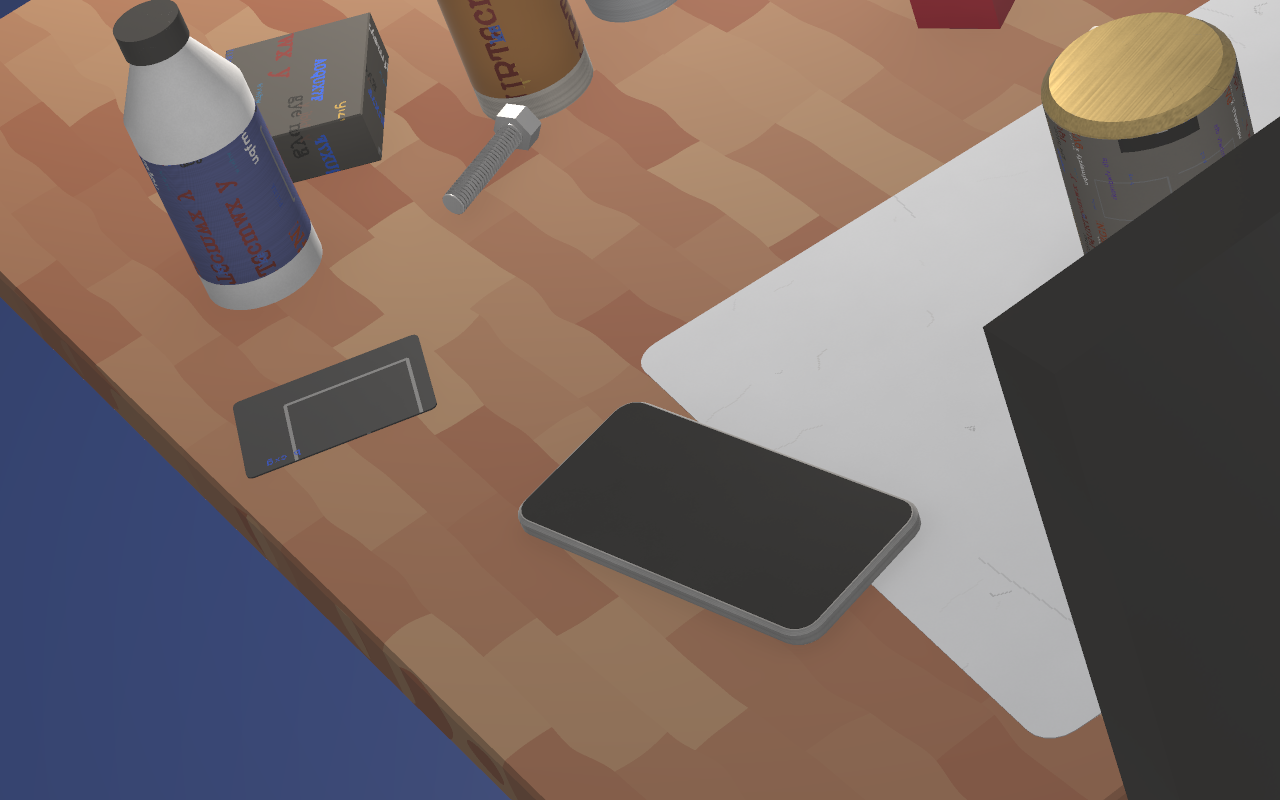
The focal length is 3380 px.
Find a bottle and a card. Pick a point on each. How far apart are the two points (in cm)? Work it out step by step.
Bottle: pixel (213, 162), depth ~ 146.4 cm
Card: pixel (333, 406), depth ~ 144.3 cm
Difference in the image plane ~ 11.8 cm
Depth difference = 146.4 - 144.3 = 2.1 cm
Total distance = sqrt(difference in the image plane**2 + depth difference**2) = sqrt(11.8**2 + 2.1**2) = 12.0 cm
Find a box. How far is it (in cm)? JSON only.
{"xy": [320, 94], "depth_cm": 157.7}
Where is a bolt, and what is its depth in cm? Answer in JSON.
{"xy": [494, 154], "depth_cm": 152.5}
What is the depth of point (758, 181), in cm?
147.3
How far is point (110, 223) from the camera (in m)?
1.60
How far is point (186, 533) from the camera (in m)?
2.50
